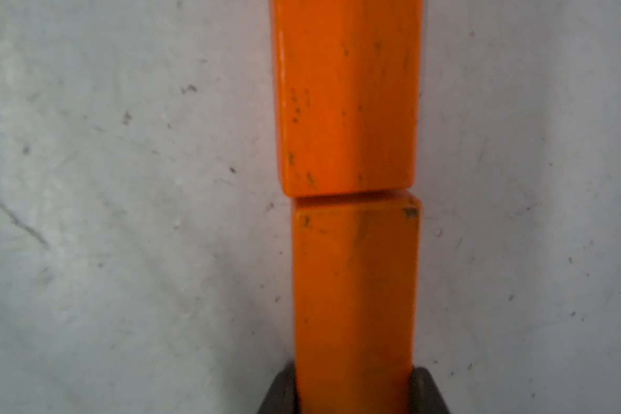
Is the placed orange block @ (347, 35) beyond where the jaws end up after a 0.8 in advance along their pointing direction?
nope
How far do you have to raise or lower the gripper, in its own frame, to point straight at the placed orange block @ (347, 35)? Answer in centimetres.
Move the gripper 8.2 cm up.
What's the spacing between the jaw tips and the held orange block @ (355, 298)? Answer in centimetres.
Close to 3.2 cm.
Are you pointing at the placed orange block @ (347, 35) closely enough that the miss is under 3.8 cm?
nope
